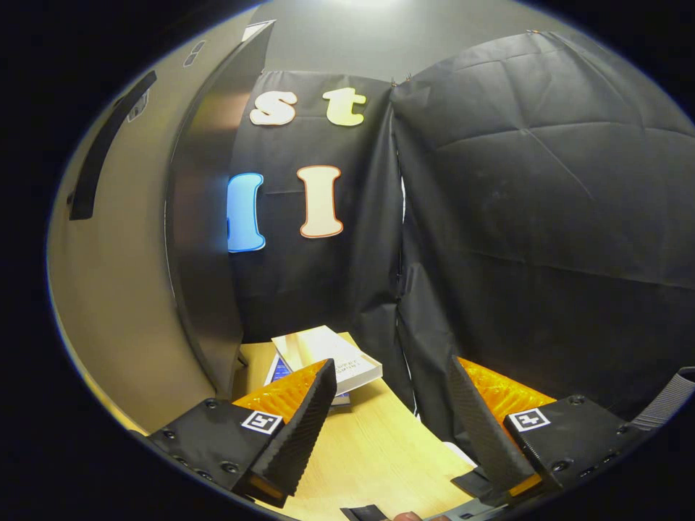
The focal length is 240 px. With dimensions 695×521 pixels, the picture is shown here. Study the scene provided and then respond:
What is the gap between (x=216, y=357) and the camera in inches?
13.34

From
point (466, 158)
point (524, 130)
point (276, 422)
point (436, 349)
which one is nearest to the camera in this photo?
point (276, 422)

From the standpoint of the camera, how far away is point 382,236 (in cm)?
86.8

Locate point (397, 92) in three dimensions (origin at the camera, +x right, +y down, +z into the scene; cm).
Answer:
(17.5, -89.9, 78.6)

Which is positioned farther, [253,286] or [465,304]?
[253,286]

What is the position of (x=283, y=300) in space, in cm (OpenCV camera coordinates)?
(-23.4, 16.0, 79.6)

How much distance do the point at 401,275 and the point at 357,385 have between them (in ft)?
1.826

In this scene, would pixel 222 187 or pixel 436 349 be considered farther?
pixel 436 349

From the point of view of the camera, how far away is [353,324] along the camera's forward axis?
0.916 m

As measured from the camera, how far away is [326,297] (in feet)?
2.851

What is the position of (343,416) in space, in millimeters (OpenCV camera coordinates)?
(-28, 368, 381)

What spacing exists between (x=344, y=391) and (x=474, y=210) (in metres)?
0.591

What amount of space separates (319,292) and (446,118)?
0.821 meters

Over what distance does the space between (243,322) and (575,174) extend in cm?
105.0

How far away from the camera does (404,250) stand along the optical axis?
2.843 ft

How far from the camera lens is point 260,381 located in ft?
1.651

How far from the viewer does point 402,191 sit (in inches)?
33.21

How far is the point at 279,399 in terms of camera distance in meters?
0.092

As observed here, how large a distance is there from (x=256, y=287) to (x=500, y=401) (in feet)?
2.562

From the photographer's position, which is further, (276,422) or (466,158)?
(466,158)

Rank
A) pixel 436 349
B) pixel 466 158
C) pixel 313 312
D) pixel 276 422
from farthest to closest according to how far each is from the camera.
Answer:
pixel 313 312 → pixel 436 349 → pixel 466 158 → pixel 276 422

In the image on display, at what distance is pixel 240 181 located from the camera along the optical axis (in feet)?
2.151

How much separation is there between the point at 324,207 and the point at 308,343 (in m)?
0.529
